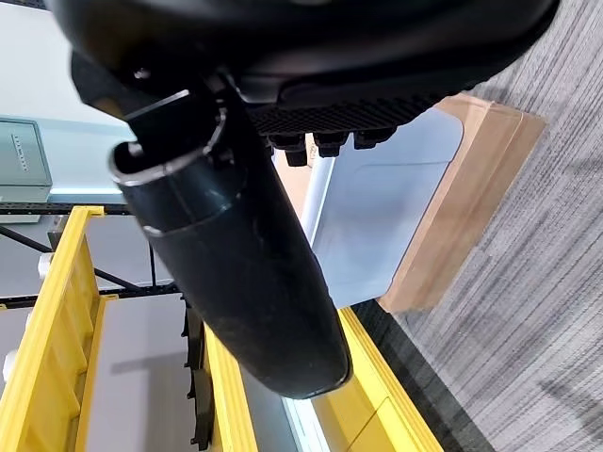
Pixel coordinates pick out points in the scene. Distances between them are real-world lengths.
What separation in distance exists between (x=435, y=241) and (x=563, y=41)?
0.45m

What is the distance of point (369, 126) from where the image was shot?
2.91 inches

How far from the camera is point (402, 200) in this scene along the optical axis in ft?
1.60

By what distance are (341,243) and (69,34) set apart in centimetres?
44.7

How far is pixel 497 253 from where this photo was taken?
2.168ft

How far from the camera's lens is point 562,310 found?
0.55 meters

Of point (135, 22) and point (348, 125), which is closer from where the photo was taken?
point (135, 22)

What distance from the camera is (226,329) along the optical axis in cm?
6.6

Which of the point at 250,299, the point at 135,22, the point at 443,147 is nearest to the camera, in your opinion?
the point at 135,22

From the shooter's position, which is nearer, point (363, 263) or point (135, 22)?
point (135, 22)

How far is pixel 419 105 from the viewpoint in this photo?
0.206 feet

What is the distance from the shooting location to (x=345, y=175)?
0.40m

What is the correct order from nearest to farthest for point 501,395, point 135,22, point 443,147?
point 135,22, point 443,147, point 501,395

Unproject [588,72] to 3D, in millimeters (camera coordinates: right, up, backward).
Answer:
(521, 294, -503)

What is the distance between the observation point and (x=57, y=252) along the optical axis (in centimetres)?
82.9

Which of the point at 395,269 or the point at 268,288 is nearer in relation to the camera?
the point at 268,288

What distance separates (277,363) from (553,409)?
0.78 m

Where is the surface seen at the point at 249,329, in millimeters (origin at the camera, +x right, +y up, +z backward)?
(-12, -22, -66)

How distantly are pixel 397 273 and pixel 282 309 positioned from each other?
1.928ft

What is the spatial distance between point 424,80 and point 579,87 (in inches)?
28.31

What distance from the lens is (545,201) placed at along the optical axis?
0.57m

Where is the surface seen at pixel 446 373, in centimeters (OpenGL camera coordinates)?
(40.4, -38.5, -78.8)

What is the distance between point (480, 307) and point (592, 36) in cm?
58.0
